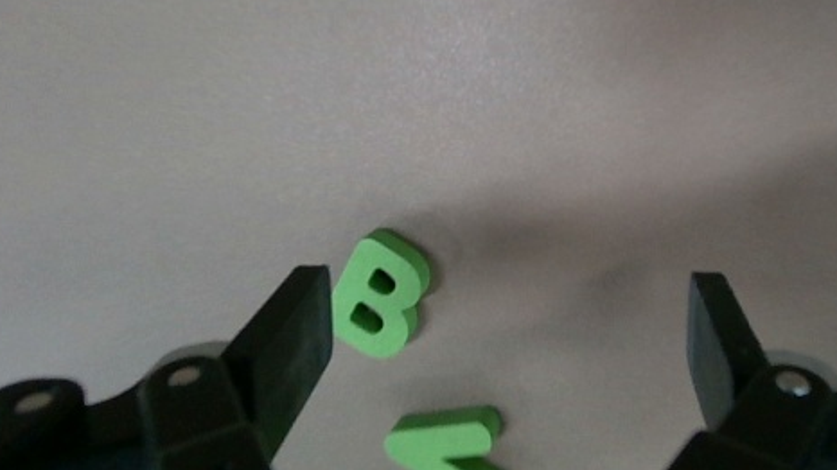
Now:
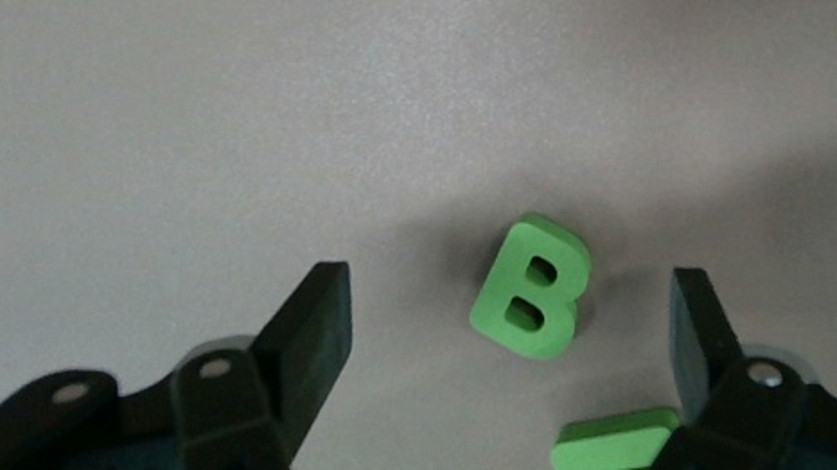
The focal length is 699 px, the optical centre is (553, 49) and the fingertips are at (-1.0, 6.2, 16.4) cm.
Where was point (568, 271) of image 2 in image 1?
[405, 283]
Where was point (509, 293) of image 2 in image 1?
[354, 299]
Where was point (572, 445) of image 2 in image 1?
[401, 435]
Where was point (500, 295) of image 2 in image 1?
[346, 300]
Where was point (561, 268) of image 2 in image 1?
[399, 280]
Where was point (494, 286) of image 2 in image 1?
[342, 292]
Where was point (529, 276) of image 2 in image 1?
[371, 285]
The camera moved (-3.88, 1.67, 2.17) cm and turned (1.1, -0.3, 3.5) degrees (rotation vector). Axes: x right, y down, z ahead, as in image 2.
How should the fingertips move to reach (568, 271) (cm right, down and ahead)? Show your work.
Match in image 1: (405, 283)
Lens distortion: small
Without the rotation = (405, 283) rotated by (-1.1, 0.3, -3.5) degrees = (423, 306)
Disparity in x = 423 - 568 = -145 px
Pixels from centre = 423 - 553 = -130 px
Depth = (focal length · move right - pixels from centre · move ahead) / disparity = (699 · (-3.88) - (-130) · 2.17) / (-145) = (-2712.12 - (-282.1)) / (-145) = -2430.02 / (-145) = 16.8 cm
Right of the camera = (x - centre x) · depth / focal length = (568 - 553) · 16.8 / 699 = 0.4 cm
Down from the camera = (y - centre y) · depth / focal length = (271 - 49) · 16.8 / 699 = 5.3 cm
From the fingertips = (right, down, depth) - fingertips = (0.4, 5.3, 16.8) - (-1.0, 6.2, 16.4) = (1.4, -0.9, 0.4) cm
Between the fingers? yes
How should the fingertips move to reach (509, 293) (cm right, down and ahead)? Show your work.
Match in image 1: (354, 299)
Lens distortion: small
Without the rotation = (354, 299) rotated by (-1.1, 0.3, -3.5) degrees = (373, 326)
Disparity in x = 373 - 509 = -136 px
Pixels from centre = 373 - 553 = -180 px
Depth = (focal length · move right - pixels from centre · move ahead) / disparity = (699 · (-3.88) - (-180) · 2.17) / (-136) = (-2712.12 - (-390.6)) / (-136) = -2321.52 / (-136) = 17.1 cm
Right of the camera = (x - centre x) · depth / focal length = (509 - 553) · 17.1 / 699 = -1.1 cm
Down from the camera = (y - centre y) · depth / focal length = (293 - 49) · 17.1 / 699 = 6.0 cm
From the fingertips = (right, down, depth) - fingertips = (-1.1, 6.0, 17.1) - (-1.0, 6.2, 16.4) = (-0.1, -0.2, 0.7) cm
Between the fingers? maybe
